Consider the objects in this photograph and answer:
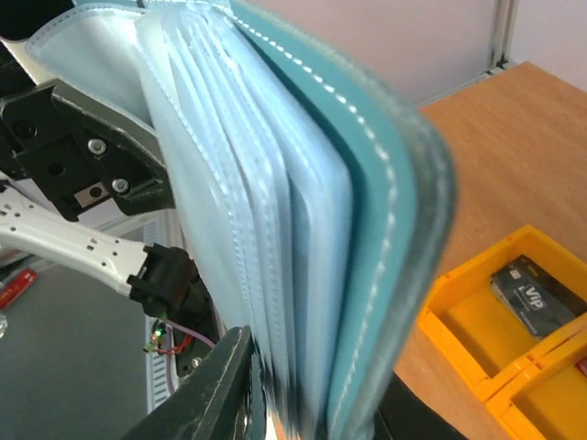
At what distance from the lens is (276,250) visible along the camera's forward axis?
0.225 ft

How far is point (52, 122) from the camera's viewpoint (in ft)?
0.509

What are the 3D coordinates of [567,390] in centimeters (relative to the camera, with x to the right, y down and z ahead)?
(30.0, 18.9, 38.8)

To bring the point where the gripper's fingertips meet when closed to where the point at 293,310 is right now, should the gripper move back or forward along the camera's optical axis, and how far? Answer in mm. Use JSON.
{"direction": "back", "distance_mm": 22}

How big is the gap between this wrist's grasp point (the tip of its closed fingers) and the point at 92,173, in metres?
0.145

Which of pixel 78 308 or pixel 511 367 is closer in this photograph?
pixel 511 367

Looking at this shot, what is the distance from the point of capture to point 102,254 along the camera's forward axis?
0.456m

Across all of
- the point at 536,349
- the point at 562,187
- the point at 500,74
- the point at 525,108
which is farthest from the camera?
the point at 500,74

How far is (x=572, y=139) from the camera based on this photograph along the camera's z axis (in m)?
0.586

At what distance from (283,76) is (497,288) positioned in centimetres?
47.2

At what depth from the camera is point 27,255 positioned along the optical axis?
0.805 m

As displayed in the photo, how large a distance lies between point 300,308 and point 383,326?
1.8 cm

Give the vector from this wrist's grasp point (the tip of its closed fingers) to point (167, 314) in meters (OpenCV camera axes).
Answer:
(-0.175, 0.104, 0.413)

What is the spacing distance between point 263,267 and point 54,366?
70.5 cm

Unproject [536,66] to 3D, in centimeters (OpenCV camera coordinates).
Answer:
(49.4, -30.4, 71.8)

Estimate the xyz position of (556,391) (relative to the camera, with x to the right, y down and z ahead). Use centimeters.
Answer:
(29.0, 19.1, 39.0)

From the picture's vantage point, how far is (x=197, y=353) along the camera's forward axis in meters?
0.529

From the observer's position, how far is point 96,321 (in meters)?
0.638

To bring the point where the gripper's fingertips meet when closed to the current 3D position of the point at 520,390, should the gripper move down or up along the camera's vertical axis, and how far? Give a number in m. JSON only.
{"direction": "down", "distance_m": 0.137}

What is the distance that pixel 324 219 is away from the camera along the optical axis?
6.2 cm

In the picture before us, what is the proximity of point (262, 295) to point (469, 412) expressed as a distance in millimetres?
438

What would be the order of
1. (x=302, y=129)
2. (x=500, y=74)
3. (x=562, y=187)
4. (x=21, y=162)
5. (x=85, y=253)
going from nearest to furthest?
(x=302, y=129) → (x=21, y=162) → (x=85, y=253) → (x=562, y=187) → (x=500, y=74)

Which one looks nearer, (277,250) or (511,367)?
(277,250)

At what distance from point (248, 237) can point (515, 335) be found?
478 millimetres

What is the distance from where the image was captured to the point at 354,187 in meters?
0.062

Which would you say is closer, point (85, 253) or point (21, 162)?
point (21, 162)
